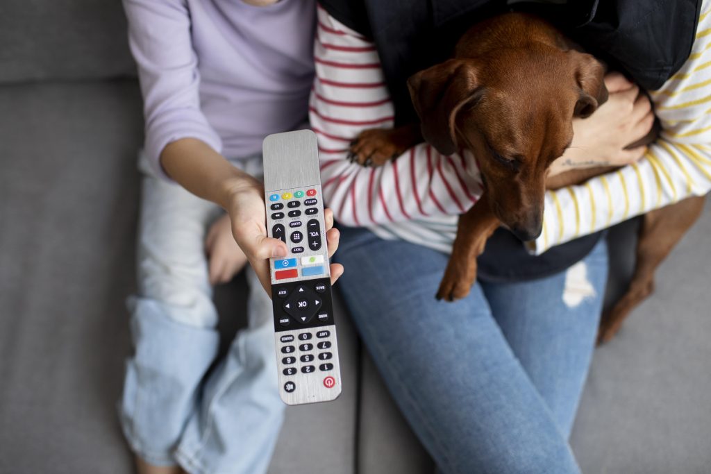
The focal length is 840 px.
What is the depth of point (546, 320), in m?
0.93
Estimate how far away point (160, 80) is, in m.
0.83
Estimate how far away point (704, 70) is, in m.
0.76
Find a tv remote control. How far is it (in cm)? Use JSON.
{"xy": [300, 271], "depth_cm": 69.7}
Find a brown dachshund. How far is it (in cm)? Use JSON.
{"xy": [516, 141], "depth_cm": 76.2}
